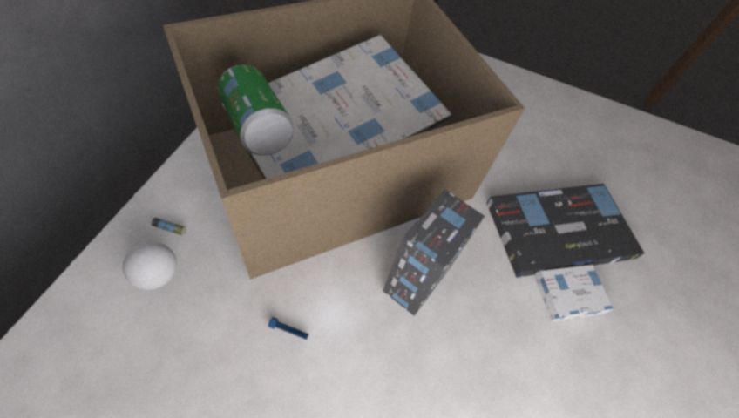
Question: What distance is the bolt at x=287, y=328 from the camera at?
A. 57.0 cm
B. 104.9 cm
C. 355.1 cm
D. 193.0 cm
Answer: A

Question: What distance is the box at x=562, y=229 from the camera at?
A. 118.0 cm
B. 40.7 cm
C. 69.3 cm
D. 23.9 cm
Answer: C

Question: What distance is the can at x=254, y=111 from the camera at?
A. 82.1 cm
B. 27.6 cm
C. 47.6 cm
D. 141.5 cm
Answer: C

